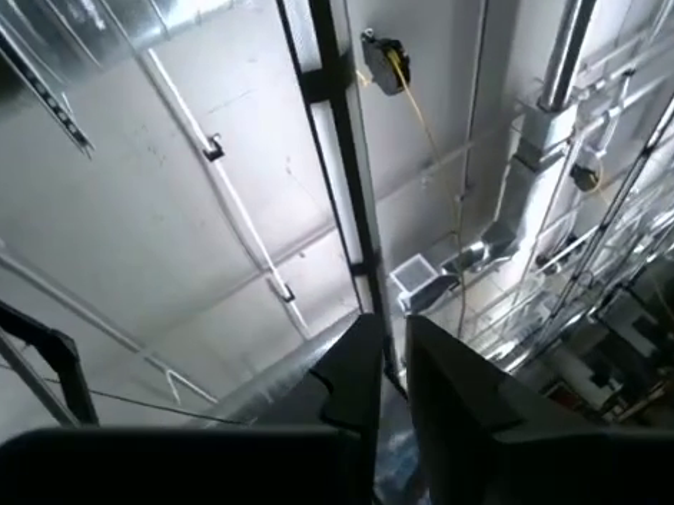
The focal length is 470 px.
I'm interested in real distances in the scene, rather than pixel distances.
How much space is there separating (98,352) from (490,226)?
183.3 cm

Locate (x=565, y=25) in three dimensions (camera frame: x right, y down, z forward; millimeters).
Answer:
(748, -744, 1493)

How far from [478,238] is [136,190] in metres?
1.705

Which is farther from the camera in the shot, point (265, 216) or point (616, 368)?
point (616, 368)

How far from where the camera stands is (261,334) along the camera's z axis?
1.924 metres

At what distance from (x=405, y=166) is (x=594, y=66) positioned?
2.806ft

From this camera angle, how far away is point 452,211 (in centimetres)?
205.0

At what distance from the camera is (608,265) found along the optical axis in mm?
3363

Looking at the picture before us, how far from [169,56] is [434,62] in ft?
2.559

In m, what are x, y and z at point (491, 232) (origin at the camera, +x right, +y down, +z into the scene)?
(0.817, -0.106, 2.440)

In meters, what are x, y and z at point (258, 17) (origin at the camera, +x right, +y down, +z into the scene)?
(-0.179, -0.536, 1.069)

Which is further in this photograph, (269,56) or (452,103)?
(452,103)

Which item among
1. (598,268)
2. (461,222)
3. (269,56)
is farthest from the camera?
(598,268)

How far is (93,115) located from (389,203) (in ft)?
3.481

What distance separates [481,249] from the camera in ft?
7.978

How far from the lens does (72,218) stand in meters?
1.174

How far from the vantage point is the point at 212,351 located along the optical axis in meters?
1.833

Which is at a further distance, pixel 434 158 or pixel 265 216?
pixel 434 158

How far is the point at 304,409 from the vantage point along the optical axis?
6.3 centimetres

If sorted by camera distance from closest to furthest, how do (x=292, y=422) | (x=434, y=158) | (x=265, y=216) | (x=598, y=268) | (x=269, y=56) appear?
(x=292, y=422) < (x=269, y=56) < (x=265, y=216) < (x=434, y=158) < (x=598, y=268)

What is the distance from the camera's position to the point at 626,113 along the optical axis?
2.117 m

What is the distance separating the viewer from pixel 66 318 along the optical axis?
4.485 ft

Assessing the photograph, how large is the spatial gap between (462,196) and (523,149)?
1.082 ft
